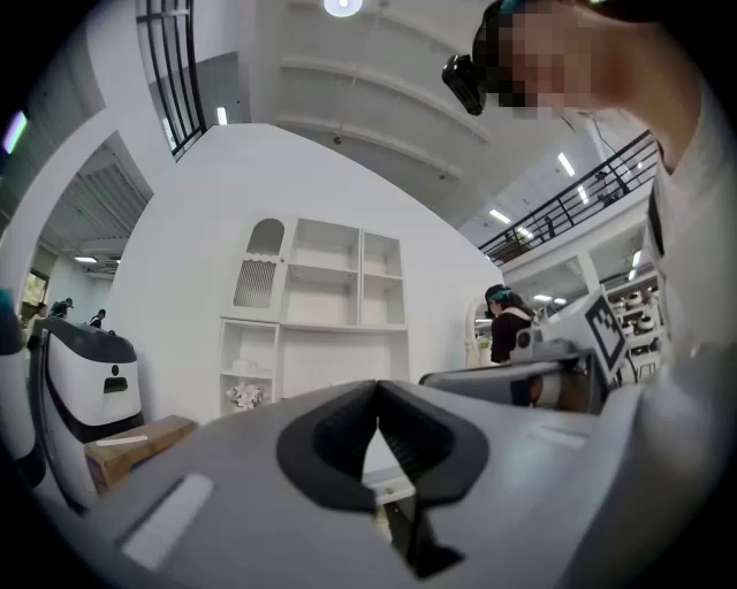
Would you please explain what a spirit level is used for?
A spirit level is used to check whether a surface is perfectly horizontal or vertical.
Quick one: the spot at pixel 288,205 or the spot at 244,368, which is farther out from the camera?
The spot at pixel 288,205.
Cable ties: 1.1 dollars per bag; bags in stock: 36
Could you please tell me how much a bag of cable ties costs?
1.1 dollars per bag
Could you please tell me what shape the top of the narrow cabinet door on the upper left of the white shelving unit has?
The top of the cabinet door is a rounded arch.
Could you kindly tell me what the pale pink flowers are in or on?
The pale pink flowers are in the lower left part of the white shelving unit.
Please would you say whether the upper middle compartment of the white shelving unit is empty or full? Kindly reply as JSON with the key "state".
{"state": "empty"}
